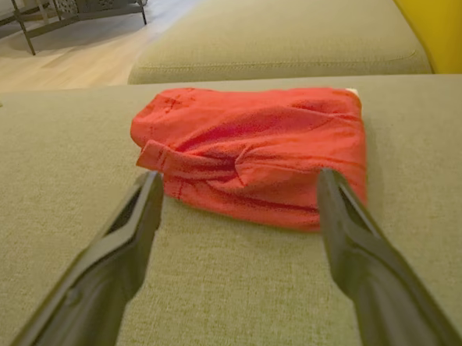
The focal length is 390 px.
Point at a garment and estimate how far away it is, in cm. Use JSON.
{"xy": [237, 146], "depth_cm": 26.0}
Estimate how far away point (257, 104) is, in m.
0.290
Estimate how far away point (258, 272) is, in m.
0.231
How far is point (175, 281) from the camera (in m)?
0.234
